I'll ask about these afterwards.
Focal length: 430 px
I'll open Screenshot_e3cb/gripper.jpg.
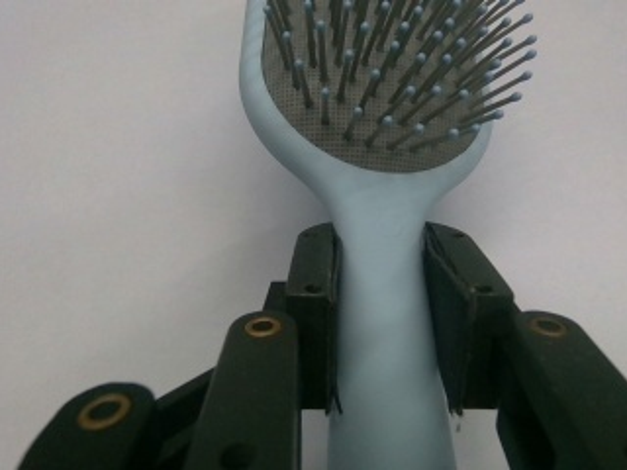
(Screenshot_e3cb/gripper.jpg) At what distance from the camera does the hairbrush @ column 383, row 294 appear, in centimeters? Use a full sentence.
The hairbrush @ column 383, row 294 lies at roughly 8.7 centimetres from the camera.
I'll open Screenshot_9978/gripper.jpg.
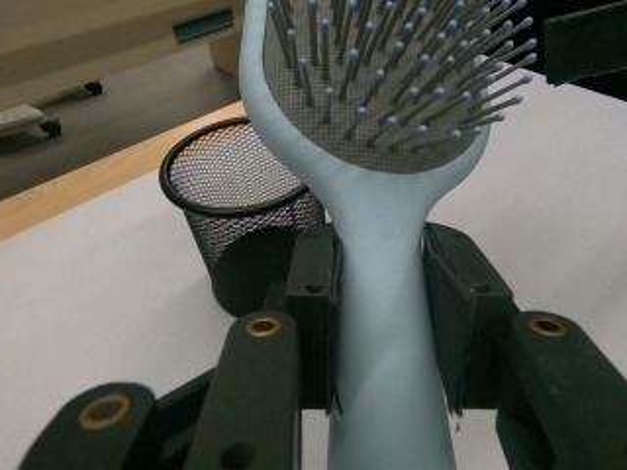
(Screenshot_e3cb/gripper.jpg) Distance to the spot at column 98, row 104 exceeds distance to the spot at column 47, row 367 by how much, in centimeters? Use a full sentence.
The range offset of the spot at column 98, row 104 beyond the spot at column 47, row 367 is 4.7 centimetres.
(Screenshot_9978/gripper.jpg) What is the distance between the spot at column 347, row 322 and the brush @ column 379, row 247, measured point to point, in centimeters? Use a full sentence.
The distance separating the spot at column 347, row 322 and the brush @ column 379, row 247 is roughly 1.7 centimetres.
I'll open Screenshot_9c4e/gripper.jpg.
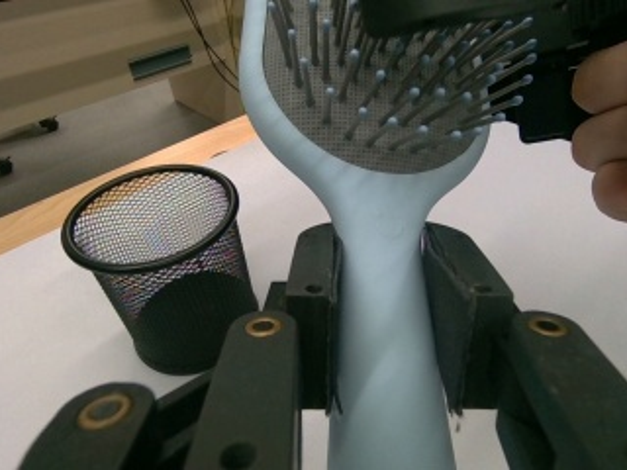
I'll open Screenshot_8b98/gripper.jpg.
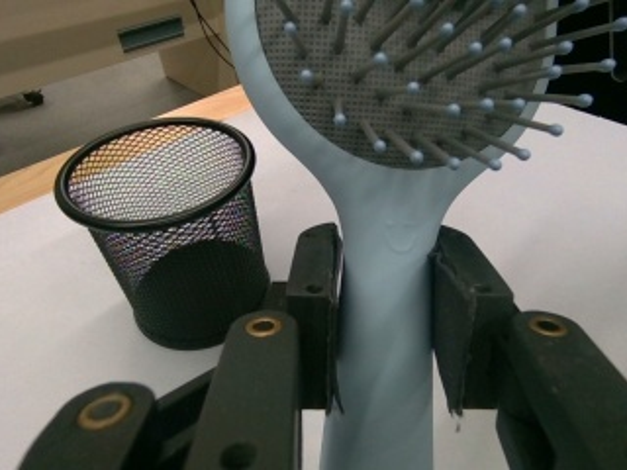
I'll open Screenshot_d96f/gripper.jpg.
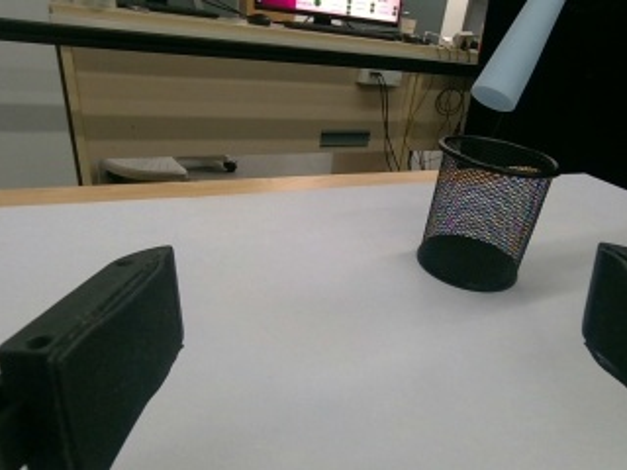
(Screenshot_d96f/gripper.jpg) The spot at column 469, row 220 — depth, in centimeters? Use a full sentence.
The camera sees the spot at column 469, row 220 at a depth of 29.6 centimetres.
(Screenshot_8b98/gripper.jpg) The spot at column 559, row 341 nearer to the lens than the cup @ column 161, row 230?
Yes.
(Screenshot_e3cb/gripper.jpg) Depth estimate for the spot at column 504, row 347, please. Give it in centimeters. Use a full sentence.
The distance from the camera to the spot at column 504, row 347 comes out to 6.9 centimetres.
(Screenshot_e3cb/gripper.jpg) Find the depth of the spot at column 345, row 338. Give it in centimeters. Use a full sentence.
The z-distance from the camera to the spot at column 345, row 338 is 8.6 centimetres.
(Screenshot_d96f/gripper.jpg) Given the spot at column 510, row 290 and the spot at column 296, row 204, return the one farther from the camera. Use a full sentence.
Measured from the camera, the farther of the spot at column 510, row 290 and the spot at column 296, row 204 is the spot at column 296, row 204.
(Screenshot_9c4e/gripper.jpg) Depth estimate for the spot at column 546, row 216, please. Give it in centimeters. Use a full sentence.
The range from the camera to the spot at column 546, row 216 is 34.9 centimetres.
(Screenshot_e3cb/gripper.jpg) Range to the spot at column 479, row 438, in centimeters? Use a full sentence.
The depth of the spot at column 479, row 438 is 11.1 centimetres.
